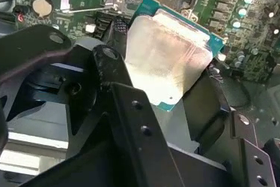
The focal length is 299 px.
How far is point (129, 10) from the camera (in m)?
0.31
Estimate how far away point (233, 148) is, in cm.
9.8
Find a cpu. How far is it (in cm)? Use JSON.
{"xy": [165, 55], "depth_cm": 13.8}
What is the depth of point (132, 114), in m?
0.08
